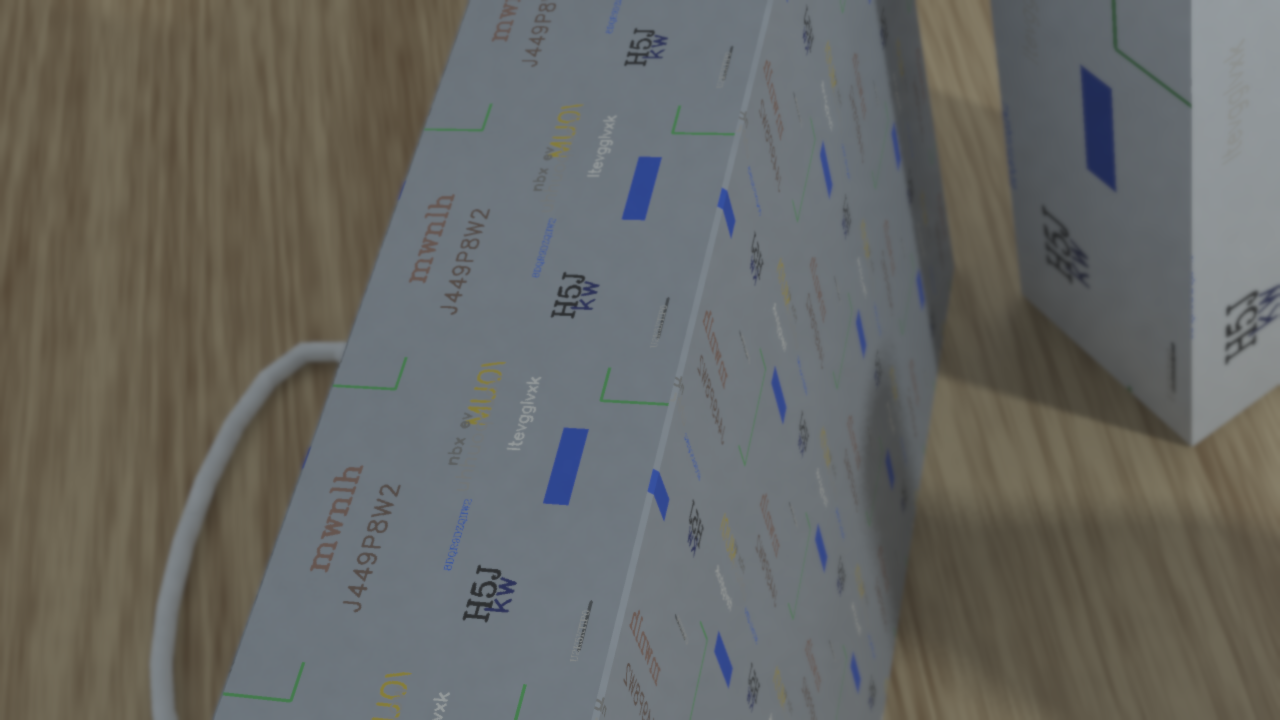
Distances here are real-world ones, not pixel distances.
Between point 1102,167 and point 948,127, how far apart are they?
5.35 inches

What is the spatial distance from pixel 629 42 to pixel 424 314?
0.214ft

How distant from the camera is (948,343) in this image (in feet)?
1.871

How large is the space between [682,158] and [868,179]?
0.120m

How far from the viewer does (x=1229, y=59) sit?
1.406 feet

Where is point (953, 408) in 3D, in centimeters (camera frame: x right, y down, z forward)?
(8.5, 1.3, 55.7)

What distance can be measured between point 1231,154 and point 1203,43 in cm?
4.2

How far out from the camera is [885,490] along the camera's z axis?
0.495 meters

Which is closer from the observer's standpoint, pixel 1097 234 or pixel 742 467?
pixel 742 467

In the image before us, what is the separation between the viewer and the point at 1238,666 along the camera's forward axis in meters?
0.495

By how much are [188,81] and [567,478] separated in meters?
0.434

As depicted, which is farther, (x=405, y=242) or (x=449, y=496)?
(x=405, y=242)

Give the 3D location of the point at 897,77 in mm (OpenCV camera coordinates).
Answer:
(61, -67, 484)

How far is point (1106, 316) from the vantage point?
0.532 metres

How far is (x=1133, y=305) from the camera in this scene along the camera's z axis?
51.4cm

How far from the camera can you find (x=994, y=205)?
23.46 inches

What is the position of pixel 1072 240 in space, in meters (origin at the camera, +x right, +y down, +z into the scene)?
(0.110, -0.031, 0.523)

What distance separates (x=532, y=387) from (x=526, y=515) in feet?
0.078

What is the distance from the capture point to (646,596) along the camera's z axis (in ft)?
1.002

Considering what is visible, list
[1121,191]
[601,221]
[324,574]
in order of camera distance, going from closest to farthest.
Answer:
1. [324,574]
2. [601,221]
3. [1121,191]

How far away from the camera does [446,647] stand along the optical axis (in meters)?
0.297

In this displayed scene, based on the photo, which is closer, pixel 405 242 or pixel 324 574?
pixel 324 574

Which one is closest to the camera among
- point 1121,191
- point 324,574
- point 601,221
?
point 324,574
